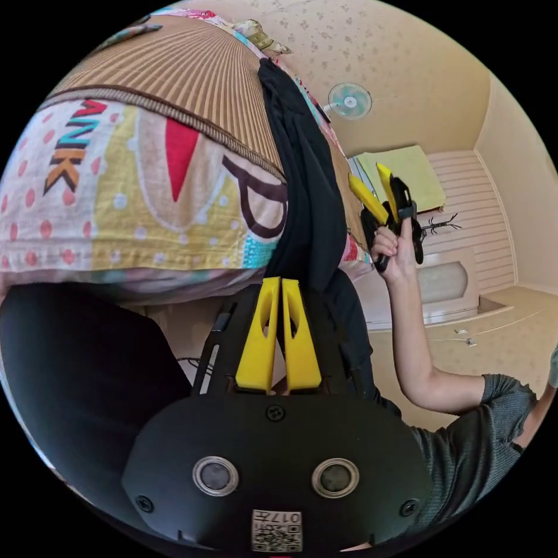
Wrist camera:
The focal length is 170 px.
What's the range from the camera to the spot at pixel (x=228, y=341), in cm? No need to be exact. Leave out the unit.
8
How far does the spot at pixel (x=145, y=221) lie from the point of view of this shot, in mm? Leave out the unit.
77
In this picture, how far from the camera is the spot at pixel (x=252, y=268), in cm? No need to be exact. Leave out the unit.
17
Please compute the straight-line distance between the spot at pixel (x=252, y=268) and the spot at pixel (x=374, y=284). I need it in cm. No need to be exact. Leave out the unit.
217
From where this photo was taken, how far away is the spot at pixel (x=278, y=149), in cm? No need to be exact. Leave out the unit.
19
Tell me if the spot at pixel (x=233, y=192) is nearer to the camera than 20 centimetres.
yes
